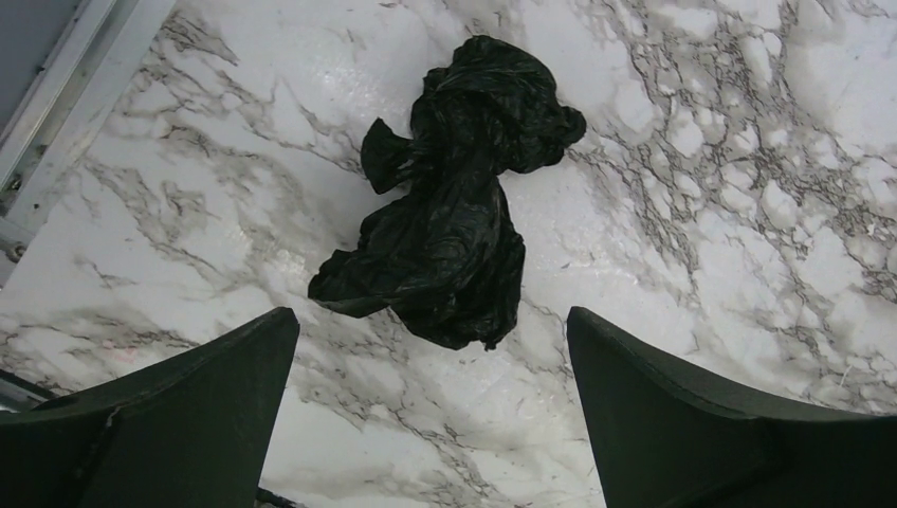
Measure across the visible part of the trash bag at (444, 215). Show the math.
Physical size ≈ 15.3 cm
Edges: (405, 324), (506, 43)
Size in the image = sqrt((506 - 405)^2 + (324 - 43)^2) = 299 px
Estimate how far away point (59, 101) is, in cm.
25.5
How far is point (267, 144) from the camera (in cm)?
26.5
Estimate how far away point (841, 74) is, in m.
0.310
